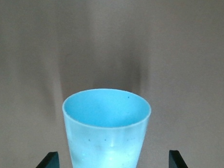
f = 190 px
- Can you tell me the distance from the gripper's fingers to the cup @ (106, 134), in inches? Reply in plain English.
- Straight-line range from the fingertips to the cup @ (106, 134): 1.8 in.
